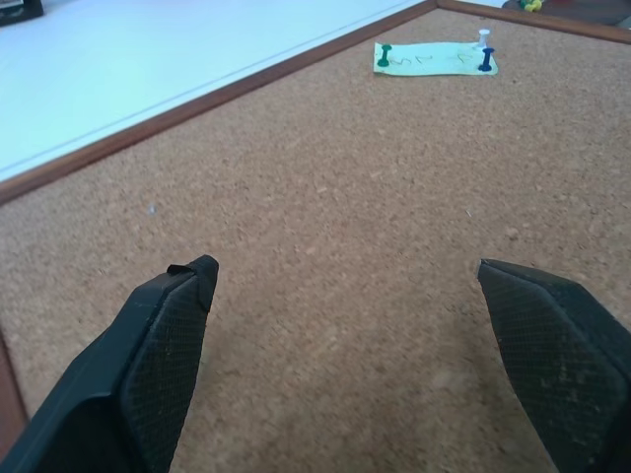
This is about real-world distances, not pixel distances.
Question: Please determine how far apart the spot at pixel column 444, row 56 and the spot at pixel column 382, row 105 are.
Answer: roughly 2.6 inches

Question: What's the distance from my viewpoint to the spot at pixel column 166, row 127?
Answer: Roughly 8.9 inches.

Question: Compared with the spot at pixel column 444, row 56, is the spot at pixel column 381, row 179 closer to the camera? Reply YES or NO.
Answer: YES

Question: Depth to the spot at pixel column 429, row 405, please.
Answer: Roughly 4.2 inches from the viewpoint.

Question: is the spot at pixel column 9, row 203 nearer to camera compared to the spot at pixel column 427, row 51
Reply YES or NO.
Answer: YES

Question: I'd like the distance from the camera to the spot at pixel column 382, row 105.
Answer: 8.6 inches from the camera.

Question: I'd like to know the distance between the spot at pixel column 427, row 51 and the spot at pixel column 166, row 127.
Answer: Estimated: 6.8 inches.

